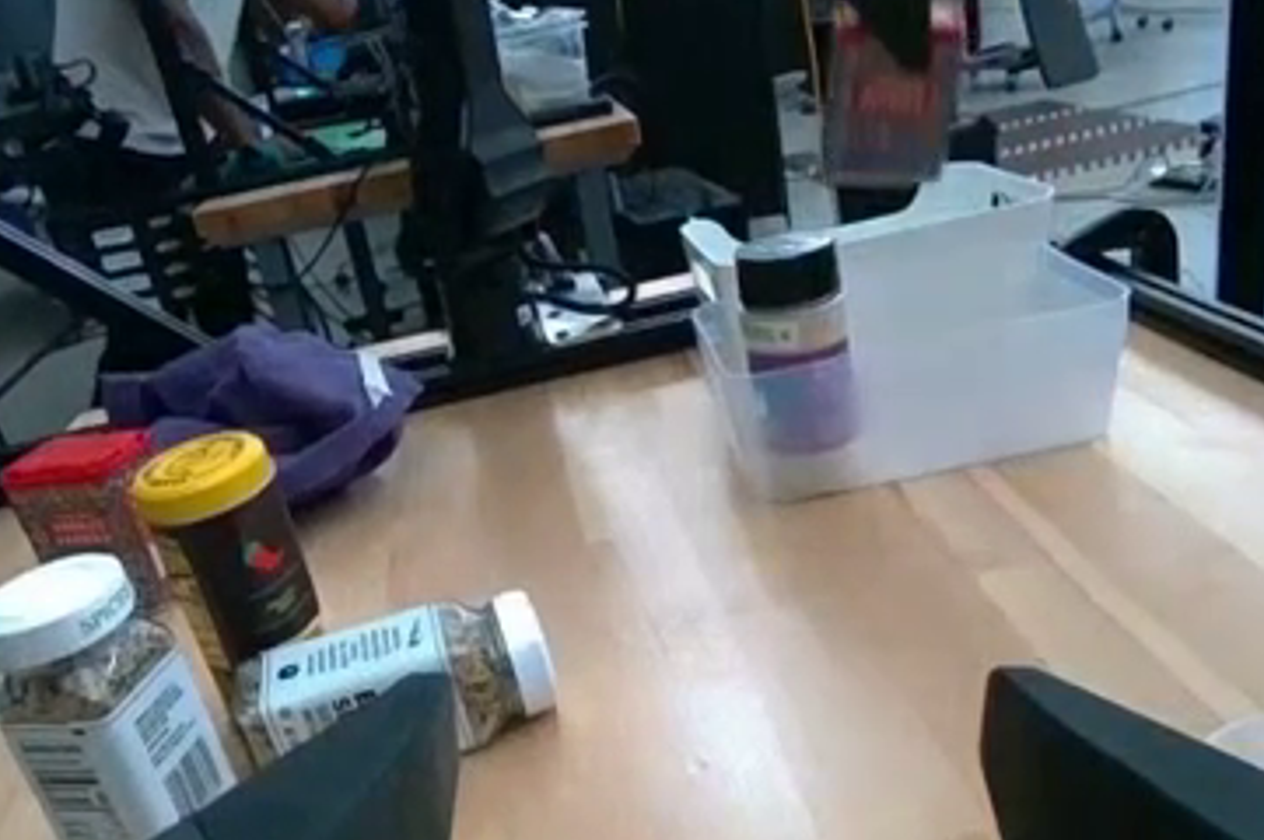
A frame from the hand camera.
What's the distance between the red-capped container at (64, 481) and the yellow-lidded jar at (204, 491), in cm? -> around 18.3 cm
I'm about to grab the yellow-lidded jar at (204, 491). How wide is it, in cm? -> around 4.9 cm
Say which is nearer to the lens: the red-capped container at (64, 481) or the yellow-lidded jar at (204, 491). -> the yellow-lidded jar
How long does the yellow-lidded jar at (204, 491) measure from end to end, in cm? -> around 7.9 cm
